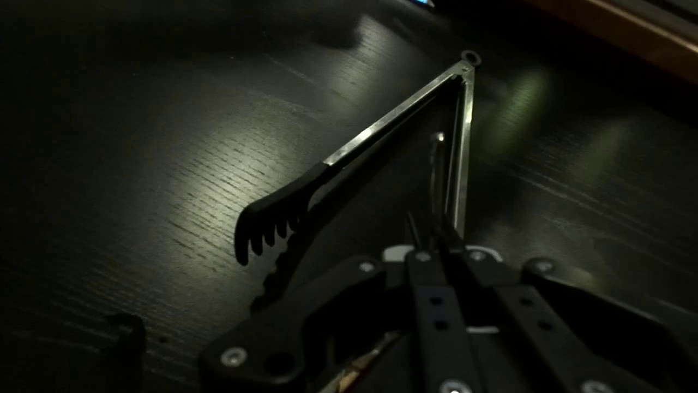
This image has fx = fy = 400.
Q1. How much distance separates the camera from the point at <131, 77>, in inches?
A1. Somewhere near 11.6 in.

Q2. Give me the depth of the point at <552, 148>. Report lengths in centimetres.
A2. I'd say 35.8 cm.

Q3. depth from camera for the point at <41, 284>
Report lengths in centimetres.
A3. The point at <41, 284> sits about 19.9 cm away.

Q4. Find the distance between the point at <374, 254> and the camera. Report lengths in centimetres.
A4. 25.3 cm.

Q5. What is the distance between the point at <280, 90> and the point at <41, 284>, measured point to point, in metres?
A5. It's about 0.203 m.

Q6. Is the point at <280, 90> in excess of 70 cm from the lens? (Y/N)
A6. N

